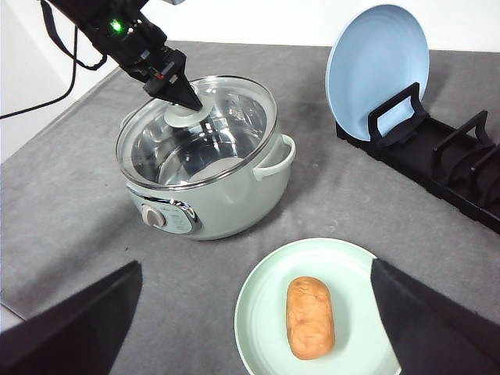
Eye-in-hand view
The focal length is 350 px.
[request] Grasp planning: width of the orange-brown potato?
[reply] Probably around 2 inches.
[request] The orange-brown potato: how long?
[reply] About 3 inches.
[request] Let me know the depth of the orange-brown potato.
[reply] Roughly 15 inches from the viewpoint.
